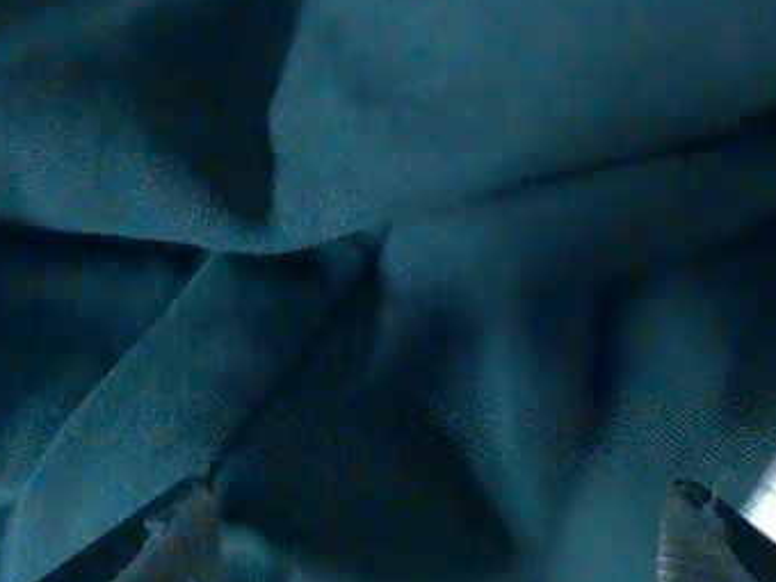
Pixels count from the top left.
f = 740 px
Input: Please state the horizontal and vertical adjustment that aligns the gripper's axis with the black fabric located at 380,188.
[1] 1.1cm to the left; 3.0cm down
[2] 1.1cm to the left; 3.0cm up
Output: 2
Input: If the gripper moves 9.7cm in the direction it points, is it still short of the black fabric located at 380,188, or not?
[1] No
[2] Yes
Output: 1
